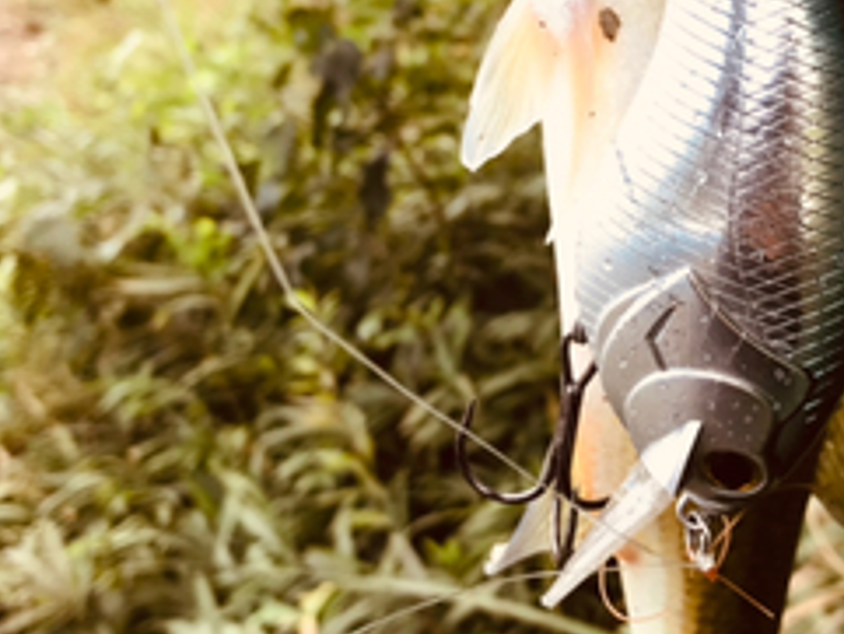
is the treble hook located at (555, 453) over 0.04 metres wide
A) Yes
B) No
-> B
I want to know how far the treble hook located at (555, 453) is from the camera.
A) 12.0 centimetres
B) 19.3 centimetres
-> B
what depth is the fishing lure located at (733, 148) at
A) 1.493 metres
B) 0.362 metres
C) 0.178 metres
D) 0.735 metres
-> C
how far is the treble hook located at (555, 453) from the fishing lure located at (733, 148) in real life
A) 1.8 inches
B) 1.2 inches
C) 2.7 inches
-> A
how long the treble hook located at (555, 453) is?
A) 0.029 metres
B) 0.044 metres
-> A
